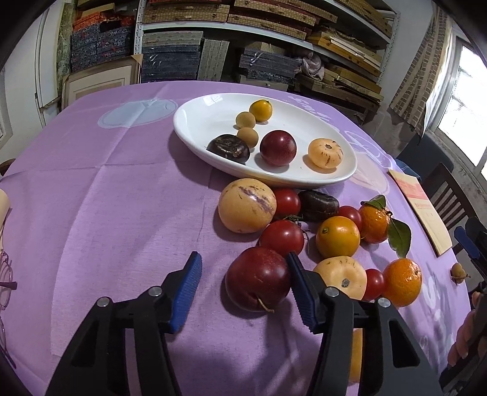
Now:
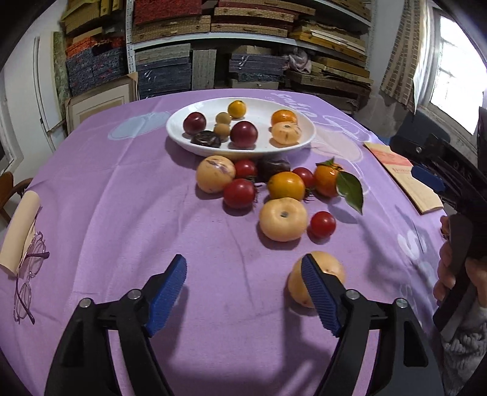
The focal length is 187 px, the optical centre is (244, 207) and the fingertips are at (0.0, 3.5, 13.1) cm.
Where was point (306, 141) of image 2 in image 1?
[351, 170]
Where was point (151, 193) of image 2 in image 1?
[148, 218]
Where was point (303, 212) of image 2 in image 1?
[363, 279]
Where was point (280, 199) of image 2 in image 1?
[339, 259]
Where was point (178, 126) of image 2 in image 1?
[190, 122]
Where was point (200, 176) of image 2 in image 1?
[230, 211]
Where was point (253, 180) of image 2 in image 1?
[297, 221]
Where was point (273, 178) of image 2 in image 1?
[327, 225]
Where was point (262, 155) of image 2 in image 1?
[305, 184]
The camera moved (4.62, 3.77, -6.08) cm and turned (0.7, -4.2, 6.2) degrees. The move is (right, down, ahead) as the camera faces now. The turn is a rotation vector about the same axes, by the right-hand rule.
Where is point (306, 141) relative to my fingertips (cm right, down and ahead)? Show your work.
In image 1: (351, 170)
Lens distortion: too large to triangulate
Depth ≈ 24.0 cm
Right of the camera ≈ 8.6 cm
Down from the camera ≈ -9.3 cm
From the fingertips = (right, down, depth) - fingertips = (8.6, -9.3, 24.0) - (0.0, 3.5, 13.1) = (8.6, -12.8, 10.9) cm
Between the fingers? no
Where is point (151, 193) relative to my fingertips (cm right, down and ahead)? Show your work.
In image 1: (148, 218)
Lens distortion: too large to triangulate
Depth ≈ 20.9 cm
Right of the camera ≈ -11.5 cm
Down from the camera ≈ -1.8 cm
From the fingertips = (right, down, depth) - fingertips = (-11.5, -1.8, 20.9) - (0.0, 3.5, 13.1) = (-11.5, -5.3, 7.8) cm
Between the fingers? no
